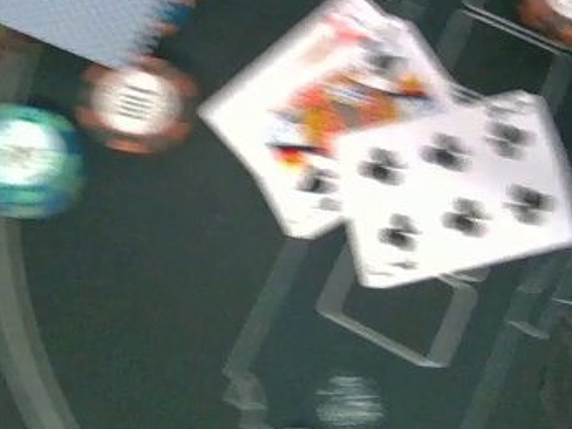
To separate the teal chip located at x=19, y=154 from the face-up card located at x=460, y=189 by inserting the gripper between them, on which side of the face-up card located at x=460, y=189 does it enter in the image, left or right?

left

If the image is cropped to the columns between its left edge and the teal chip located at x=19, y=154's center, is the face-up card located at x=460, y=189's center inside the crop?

no

